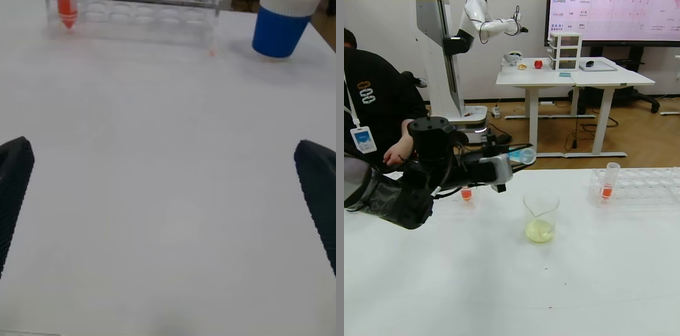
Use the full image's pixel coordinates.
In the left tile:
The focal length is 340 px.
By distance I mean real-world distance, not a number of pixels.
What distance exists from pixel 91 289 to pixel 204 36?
42.7 cm

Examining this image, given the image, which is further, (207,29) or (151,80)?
(207,29)

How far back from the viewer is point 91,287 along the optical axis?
23.0cm

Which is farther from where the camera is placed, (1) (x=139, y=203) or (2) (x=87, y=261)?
(1) (x=139, y=203)

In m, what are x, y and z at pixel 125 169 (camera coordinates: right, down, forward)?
(-0.039, 0.001, 0.313)

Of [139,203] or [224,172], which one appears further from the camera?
[224,172]

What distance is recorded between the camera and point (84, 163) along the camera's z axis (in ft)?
1.016

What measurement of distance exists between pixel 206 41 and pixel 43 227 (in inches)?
15.08

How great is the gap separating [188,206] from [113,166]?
79 mm

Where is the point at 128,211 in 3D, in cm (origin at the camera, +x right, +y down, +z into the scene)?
(-3.3, 3.5, 28.0)

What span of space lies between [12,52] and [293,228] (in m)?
0.401

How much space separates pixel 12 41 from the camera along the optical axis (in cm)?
45.9

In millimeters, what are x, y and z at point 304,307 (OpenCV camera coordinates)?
(93, 96, 243)

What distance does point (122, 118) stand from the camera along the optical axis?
14.34 inches

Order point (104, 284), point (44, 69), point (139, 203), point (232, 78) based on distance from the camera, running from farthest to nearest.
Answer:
point (232, 78) > point (44, 69) > point (139, 203) > point (104, 284)

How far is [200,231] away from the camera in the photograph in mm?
275

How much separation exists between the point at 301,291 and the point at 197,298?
0.253 feet

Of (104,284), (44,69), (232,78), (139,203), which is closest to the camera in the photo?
(104,284)

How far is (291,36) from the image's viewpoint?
46.6cm

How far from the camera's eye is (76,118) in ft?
1.162

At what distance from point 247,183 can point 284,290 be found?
0.333 ft

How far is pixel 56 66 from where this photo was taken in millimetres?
425

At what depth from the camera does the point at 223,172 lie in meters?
0.326
